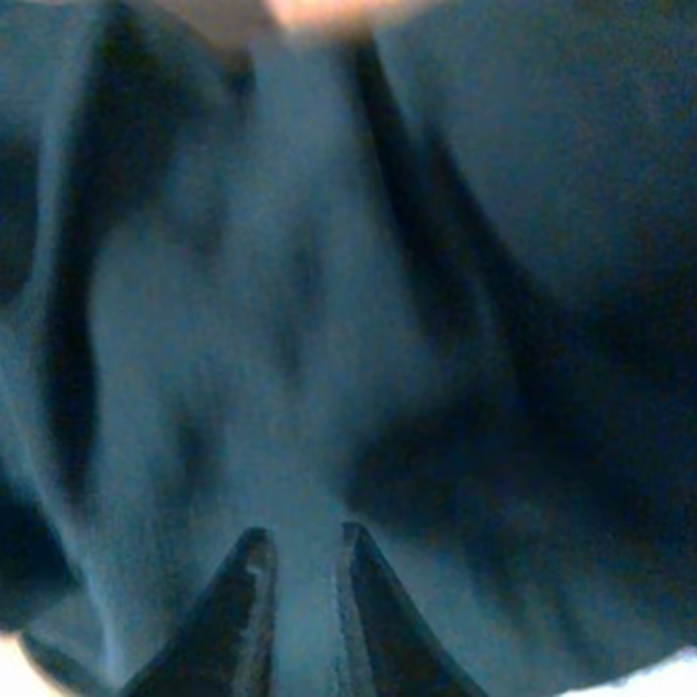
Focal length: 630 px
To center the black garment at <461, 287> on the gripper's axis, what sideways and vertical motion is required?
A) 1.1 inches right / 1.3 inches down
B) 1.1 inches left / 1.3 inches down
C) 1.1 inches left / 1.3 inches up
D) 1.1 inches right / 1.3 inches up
D

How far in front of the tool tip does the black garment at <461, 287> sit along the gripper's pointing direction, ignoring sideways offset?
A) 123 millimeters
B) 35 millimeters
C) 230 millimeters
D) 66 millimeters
B

